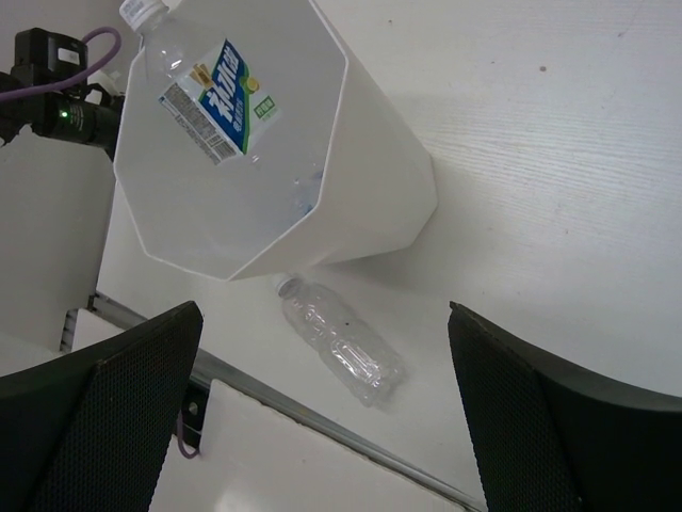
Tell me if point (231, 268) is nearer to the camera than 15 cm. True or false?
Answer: False
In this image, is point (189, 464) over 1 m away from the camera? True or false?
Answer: False
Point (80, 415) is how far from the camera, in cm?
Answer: 8 cm
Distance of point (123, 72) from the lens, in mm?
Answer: 847 mm
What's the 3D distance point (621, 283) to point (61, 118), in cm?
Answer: 64 cm
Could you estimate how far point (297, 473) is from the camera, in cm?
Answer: 58 cm
